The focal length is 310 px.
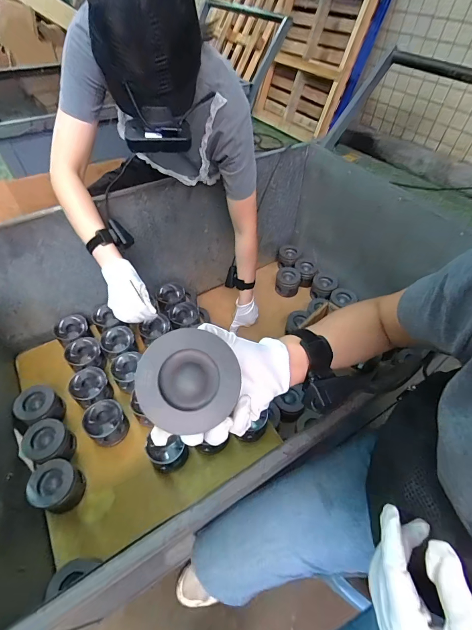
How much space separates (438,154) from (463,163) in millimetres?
176

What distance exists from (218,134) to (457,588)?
75.7cm

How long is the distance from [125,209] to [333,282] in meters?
0.720

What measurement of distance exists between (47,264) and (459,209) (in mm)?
2202

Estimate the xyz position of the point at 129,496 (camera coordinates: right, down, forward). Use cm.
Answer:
(-22.8, 38.7, 66.6)

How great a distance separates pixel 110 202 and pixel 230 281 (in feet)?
1.349

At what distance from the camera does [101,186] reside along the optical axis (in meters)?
1.012

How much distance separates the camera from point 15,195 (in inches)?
46.09

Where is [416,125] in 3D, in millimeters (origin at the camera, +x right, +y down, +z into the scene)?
(1316, -1377, 2269)

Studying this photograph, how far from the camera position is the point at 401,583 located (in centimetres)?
25.7

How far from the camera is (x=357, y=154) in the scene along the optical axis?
2.344 m

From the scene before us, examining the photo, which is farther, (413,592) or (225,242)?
(225,242)

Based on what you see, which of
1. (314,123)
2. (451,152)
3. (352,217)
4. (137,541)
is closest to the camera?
(137,541)

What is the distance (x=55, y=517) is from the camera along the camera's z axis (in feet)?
2.165

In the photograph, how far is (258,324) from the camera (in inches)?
44.40

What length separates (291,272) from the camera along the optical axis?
1.148 m

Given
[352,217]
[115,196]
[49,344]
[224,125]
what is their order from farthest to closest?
[352,217]
[49,344]
[115,196]
[224,125]

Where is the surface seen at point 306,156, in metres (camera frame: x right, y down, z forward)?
(0.224, -0.499, 0.984)

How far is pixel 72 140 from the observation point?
649mm

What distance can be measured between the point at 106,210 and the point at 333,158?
67.4 cm

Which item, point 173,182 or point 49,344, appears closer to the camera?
point 173,182

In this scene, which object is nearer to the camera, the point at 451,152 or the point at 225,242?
the point at 225,242

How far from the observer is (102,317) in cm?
93.7
